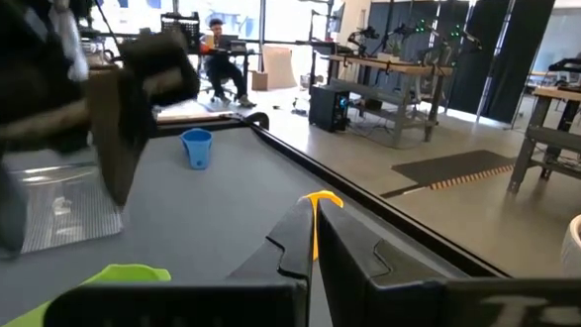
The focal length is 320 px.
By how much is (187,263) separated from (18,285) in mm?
144

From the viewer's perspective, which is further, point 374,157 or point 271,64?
point 271,64

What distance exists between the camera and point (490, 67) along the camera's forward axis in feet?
14.193

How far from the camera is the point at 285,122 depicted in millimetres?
3962

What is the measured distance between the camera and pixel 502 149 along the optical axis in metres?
3.521

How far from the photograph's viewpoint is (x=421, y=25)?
11.287 ft

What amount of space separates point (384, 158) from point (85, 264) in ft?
9.723

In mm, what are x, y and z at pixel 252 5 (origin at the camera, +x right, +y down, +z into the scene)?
(-558, -2341, 4746)

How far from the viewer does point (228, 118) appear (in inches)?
32.31

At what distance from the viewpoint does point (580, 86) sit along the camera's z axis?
2.200 metres

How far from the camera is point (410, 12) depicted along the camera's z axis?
14.044 ft

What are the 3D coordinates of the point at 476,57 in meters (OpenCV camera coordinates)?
(2.561, -1.451, 4.395)

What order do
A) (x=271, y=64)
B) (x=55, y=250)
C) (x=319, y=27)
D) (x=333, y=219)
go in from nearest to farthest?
1. (x=333, y=219)
2. (x=55, y=250)
3. (x=319, y=27)
4. (x=271, y=64)

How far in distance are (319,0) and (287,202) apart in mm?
5198

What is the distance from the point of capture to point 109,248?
0.337 meters

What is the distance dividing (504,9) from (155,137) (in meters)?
4.950

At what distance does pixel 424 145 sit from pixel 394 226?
10.995 feet

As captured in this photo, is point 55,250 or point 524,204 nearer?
point 55,250

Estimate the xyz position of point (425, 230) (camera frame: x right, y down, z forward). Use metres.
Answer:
(0.166, 0.082, 0.395)

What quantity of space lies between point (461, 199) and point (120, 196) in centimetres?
260.9

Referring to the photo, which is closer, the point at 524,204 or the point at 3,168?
the point at 3,168

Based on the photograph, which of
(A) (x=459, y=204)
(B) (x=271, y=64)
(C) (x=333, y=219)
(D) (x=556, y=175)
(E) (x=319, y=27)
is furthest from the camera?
(B) (x=271, y=64)

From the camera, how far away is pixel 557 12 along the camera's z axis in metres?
3.886
